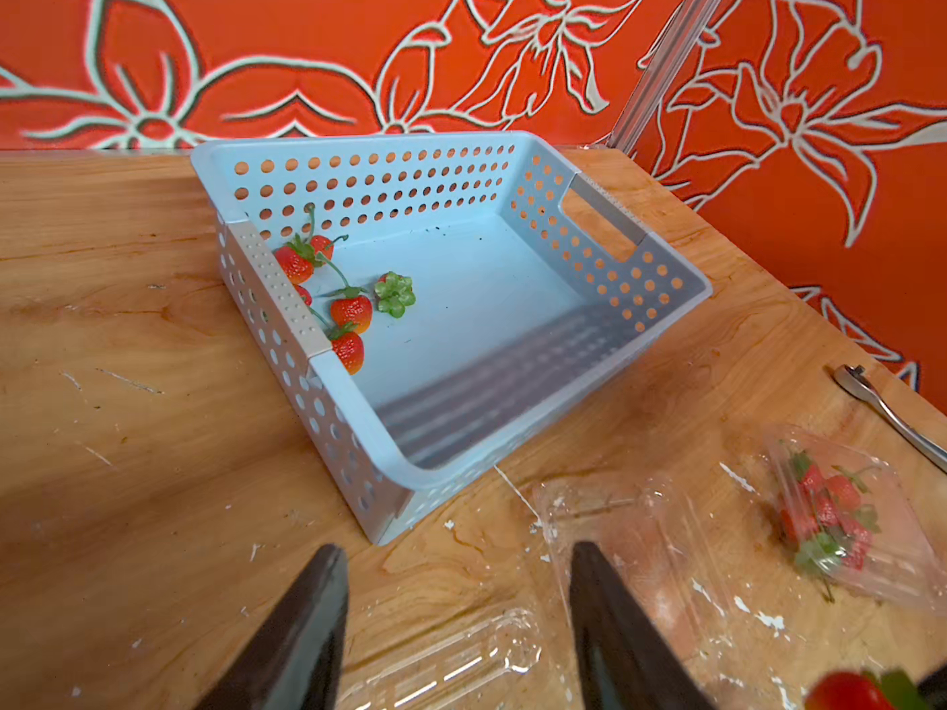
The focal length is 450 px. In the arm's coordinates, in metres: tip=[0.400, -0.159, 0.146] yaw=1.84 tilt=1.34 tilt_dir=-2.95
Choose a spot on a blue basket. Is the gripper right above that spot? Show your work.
Blue basket: at (609, 259)
Going straight down, the gripper lands at: (356, 700)
Error right in the picture: about 0.158 m
Error up in the picture: about 0.272 m
Picture right, in the arm's axes = (cos(yaw), sin(yaw)) = (cos(1.84), sin(1.84)) = (-0.266, 0.964)
Picture up, in the arm's axes = (-sin(yaw), cos(yaw)) = (-0.964, -0.266)
Move = error right * picture right + error up * picture up = 0.158 * (-0.266, 0.964) + 0.272 * (-0.964, -0.266) = (-0.304, 0.080) m
Goal = tip + move = (0.400, -0.159) + (-0.304, 0.080) = (0.096, -0.079) m
Length of the move = sqrt((-0.304)^2 + 0.080^2) = 0.314 m
Lined up (within 0.02 m)? 0.314 >= 0.02, so no
